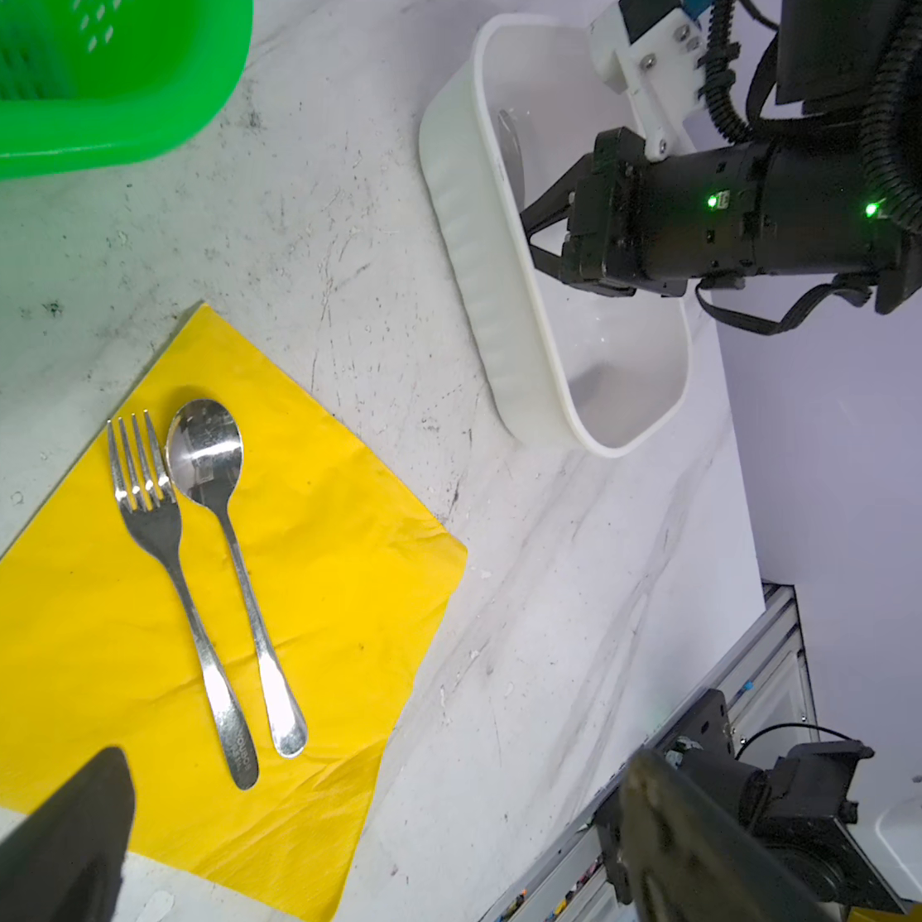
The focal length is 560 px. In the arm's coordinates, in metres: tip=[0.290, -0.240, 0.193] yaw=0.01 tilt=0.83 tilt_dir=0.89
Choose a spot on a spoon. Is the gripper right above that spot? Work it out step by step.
Spoon: at (202, 442)
Spot straight below the gripper: (139, 646)
Offset right in the picture ≈ 0.015 m
Offset up in the picture ≈ 0.079 m
Picture right, in the arm's axes = (cos(yaw), sin(yaw)) = (cos(0.01), sin(0.01)) = (1.000, 0.010)
Picture up, in the arm's axes = (-sin(yaw), cos(yaw)) = (-0.010, 1.000)
Move = offset right * picture right + offset up * picture up = 0.015 * (1.000, 0.010) + 0.079 * (-0.010, 1.000) = (0.014, 0.079) m
New position = tip + move = (0.290, -0.240) + (0.014, 0.079) = (0.304, -0.161) m
Length of the move = sqrt(0.014^2 + 0.079^2) = 0.080 m
Lined up (within 0.02 m)? 0.080 >= 0.02, so no
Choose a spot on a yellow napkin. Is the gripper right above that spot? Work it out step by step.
Yellow napkin: at (64, 666)
Spot straight below the gripper: (139, 646)
Offset right in the picture ≈ -0.027 m
Offset up in the picture ≈ -0.005 m
Picture right, in the arm's axes = (cos(yaw), sin(yaw)) = (cos(0.01), sin(0.01)) = (1.000, 0.010)
Picture up, in the arm's axes = (-sin(yaw), cos(yaw)) = (-0.010, 1.000)
Move = offset right * picture right + offset up * picture up = -0.027 * (1.000, 0.010) + (-0.005) * (-0.010, 1.000) = (-0.027, -0.005) m
New position = tip + move = (0.290, -0.240) + (-0.027, -0.005) = (0.263, -0.245) m
Length of the move = sqrt((-0.027)^2 + (-0.005)^2) = 0.027 m
Lined up (within 0.02 m)? 0.027 >= 0.02, so no
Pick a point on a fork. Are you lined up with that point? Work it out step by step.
Fork: at (152, 518)
Spot straight below the gripper: (139, 646)
Offset right in the picture ≈ 0.001 m
Offset up in the picture ≈ 0.050 m
Picture right, in the arm's axes = (cos(yaw), sin(yaw)) = (cos(0.01), sin(0.01)) = (1.000, 0.010)
Picture up, in the arm's axes = (-sin(yaw), cos(yaw)) = (-0.010, 1.000)
Move = offset right * picture right + offset up * picture up = 0.001 * (1.000, 0.010) + 0.050 * (-0.010, 1.000) = (0.001, 0.050) m
New position = tip + move = (0.290, -0.240) + (0.001, 0.050) = (0.291, -0.190) m
Length of the move = sqrt(0.001^2 + 0.050^2) = 0.050 m
Lined up (within 0.02 m)? 0.050 >= 0.02, so no
